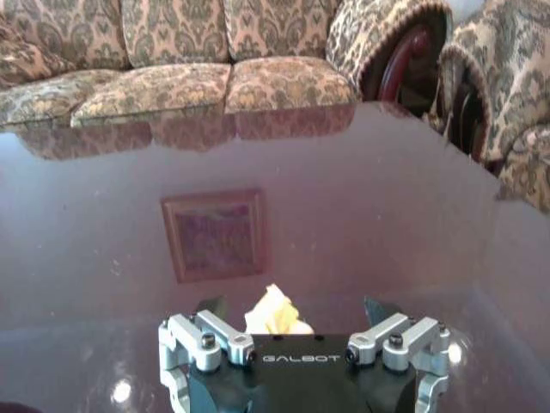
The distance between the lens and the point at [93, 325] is 281 millimetres.
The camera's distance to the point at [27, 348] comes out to 263 millimetres.
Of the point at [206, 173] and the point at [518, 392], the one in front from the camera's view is the point at [518, 392].
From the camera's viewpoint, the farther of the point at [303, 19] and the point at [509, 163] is the point at [303, 19].
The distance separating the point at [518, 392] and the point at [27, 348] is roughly 429 millimetres.
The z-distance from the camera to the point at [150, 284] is 316 millimetres.
